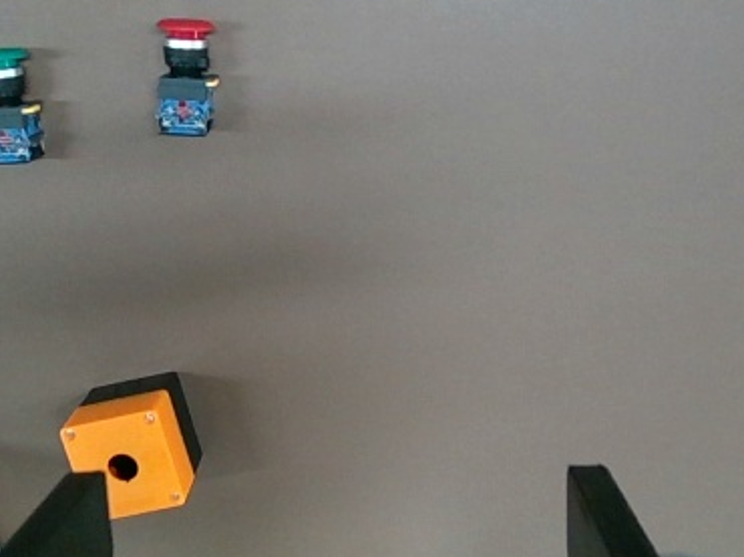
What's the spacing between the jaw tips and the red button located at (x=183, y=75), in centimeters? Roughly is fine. 42 centimeters
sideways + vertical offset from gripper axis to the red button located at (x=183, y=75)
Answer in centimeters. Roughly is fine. Left: 13 centimeters / up: 10 centimeters
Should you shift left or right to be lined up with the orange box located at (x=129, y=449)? Left
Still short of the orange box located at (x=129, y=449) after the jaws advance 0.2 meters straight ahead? Yes
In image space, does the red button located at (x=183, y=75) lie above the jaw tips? Yes
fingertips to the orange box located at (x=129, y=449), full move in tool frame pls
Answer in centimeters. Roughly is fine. Left: 17 centimeters / down: 16 centimeters / forward: 37 centimeters
